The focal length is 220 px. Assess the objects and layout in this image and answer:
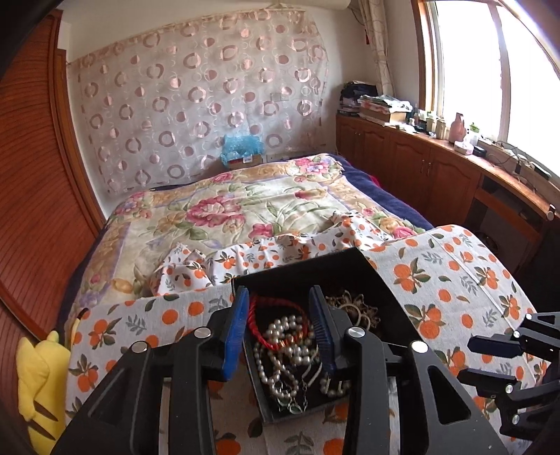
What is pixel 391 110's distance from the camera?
4.027ft

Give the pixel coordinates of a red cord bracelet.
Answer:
(273, 315)

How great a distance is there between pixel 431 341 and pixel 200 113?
1.96 m

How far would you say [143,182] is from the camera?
1654 millimetres

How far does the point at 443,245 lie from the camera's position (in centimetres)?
27.3

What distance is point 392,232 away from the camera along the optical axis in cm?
73.0

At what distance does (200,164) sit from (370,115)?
61.09 inches

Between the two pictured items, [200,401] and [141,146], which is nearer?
[200,401]

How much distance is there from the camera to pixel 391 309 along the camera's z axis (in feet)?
0.52

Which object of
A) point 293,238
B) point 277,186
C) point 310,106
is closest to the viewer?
point 293,238

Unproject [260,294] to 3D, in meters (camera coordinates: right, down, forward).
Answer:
(-0.018, 0.054, 0.201)

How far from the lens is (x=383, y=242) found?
24.63 inches

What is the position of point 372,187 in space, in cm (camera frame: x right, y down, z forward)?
(48.7, -26.7, 103.9)

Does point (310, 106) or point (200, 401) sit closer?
point (200, 401)

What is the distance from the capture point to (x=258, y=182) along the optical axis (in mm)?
1139

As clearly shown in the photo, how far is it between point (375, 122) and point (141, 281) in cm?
184.8

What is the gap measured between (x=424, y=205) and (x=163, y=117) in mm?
2129

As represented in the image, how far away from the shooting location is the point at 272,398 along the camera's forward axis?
0.469ft
